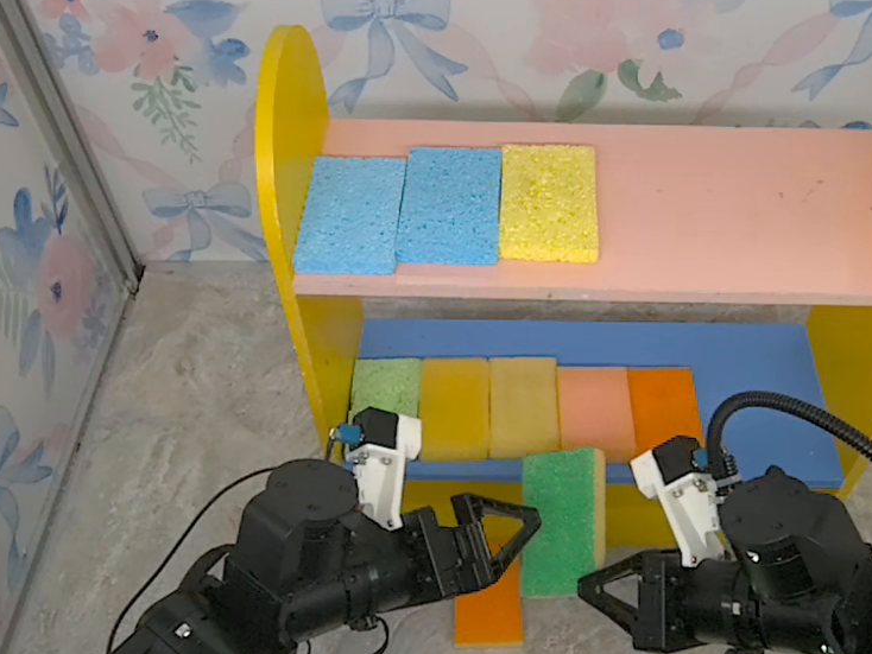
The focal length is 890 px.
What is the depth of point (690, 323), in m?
1.175
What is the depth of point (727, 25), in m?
0.994
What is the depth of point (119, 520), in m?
0.988
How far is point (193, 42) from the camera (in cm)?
99.7
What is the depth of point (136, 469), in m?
1.029
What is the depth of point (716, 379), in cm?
92.3
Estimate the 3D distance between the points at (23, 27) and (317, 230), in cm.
54.2
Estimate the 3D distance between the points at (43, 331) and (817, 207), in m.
0.883
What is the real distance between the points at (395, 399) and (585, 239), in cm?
31.0
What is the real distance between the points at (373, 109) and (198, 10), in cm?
21.6
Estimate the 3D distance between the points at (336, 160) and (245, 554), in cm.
33.6
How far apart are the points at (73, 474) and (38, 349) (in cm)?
15.5
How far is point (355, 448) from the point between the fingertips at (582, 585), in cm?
20.7
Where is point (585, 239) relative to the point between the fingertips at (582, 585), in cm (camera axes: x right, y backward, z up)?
0.0, 2.4, 26.7
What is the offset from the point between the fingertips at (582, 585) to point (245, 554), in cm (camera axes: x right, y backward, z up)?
-21.7, 15.6, 5.8
